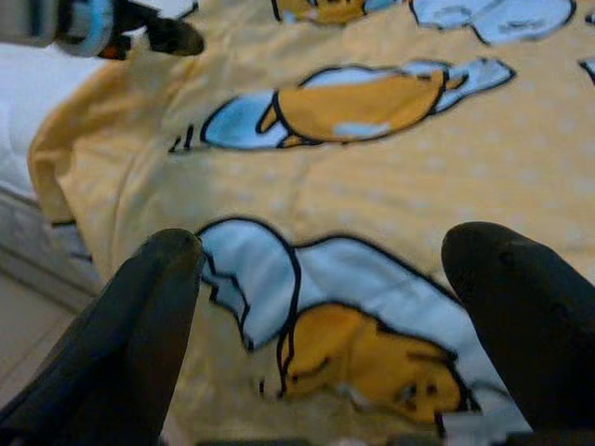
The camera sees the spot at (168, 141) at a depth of 36 cm.
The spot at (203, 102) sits 37 cm from the camera.
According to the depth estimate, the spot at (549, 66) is 33 cm from the camera.
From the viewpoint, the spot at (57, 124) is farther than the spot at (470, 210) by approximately 11 cm.
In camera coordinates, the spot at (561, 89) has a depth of 31 cm.
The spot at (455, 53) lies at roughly 37 cm from the camera.
